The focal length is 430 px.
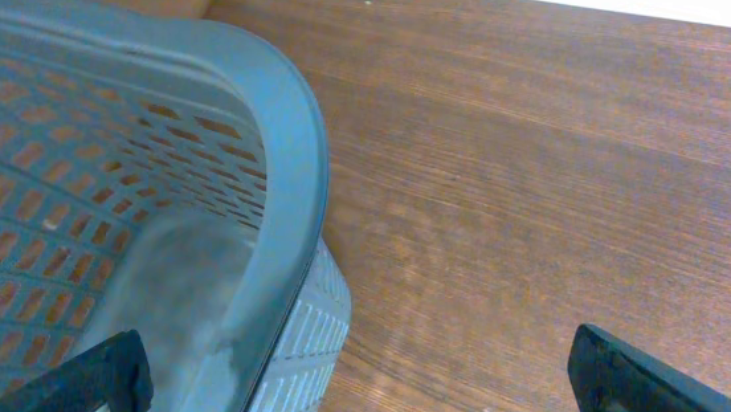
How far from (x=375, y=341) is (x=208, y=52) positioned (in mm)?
290

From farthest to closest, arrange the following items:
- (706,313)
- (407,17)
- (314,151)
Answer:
(407,17), (706,313), (314,151)

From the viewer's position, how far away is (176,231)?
42.9cm

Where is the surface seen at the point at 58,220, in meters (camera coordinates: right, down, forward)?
(-0.245, 0.012, 0.339)

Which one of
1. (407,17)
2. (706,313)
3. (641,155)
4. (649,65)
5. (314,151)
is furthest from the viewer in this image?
(407,17)

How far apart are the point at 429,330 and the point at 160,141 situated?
25.8 centimetres

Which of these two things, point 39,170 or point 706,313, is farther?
point 706,313

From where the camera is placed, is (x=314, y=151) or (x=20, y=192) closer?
(x=314, y=151)

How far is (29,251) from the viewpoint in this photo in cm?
32.2

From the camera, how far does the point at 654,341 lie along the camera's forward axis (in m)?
0.335

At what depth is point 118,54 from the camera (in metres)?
0.176

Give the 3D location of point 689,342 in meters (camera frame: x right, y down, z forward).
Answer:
(0.249, 0.105, 0.331)

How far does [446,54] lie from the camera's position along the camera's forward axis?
464 millimetres

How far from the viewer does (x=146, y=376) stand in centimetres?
9.9

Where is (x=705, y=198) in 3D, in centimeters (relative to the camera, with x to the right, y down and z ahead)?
(28.9, -0.7, 36.4)

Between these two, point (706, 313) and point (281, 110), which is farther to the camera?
point (706, 313)

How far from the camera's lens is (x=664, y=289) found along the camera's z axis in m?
0.347

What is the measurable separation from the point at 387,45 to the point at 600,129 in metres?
0.239

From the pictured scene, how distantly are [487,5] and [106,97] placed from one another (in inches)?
15.96

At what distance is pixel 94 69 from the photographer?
199mm

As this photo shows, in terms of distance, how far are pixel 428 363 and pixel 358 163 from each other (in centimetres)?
20.1

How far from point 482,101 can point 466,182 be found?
0.091 metres

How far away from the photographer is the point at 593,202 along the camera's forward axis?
1.250 ft
